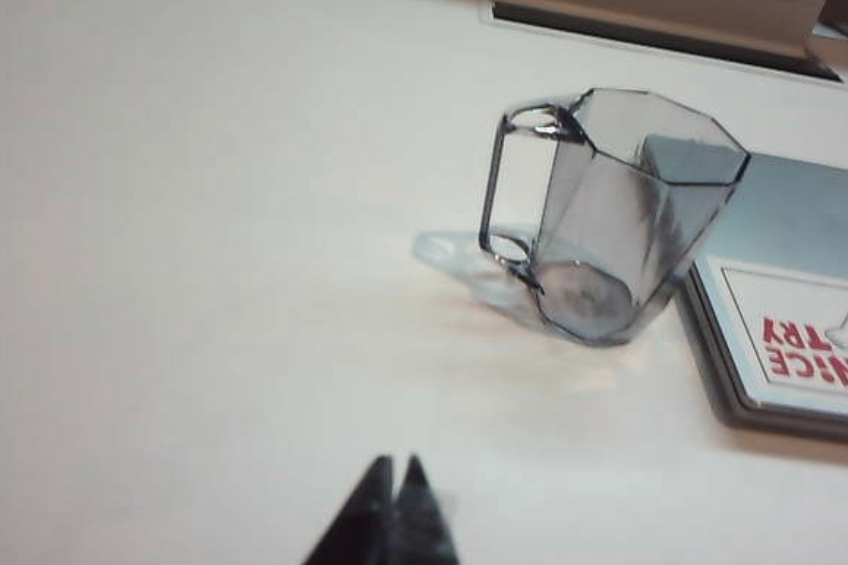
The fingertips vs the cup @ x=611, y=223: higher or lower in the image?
The fingertips are lower in the image.
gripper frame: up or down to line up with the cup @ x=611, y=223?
The gripper should go down.
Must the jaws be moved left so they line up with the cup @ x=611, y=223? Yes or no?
no
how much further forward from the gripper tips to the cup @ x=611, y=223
17.8cm ahead.
